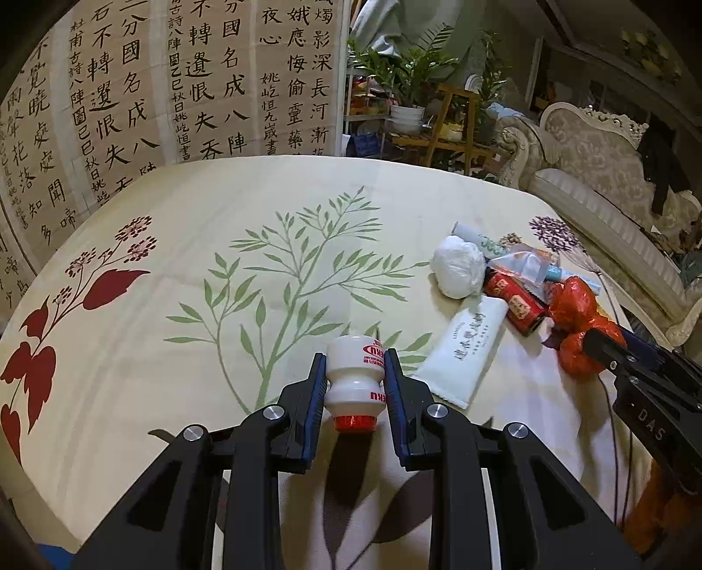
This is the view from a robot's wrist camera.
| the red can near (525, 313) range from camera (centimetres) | 16.7 |
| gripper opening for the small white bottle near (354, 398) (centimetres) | 2.0 |
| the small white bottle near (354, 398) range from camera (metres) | 0.100 |
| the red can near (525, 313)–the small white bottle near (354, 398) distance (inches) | 5.7 |
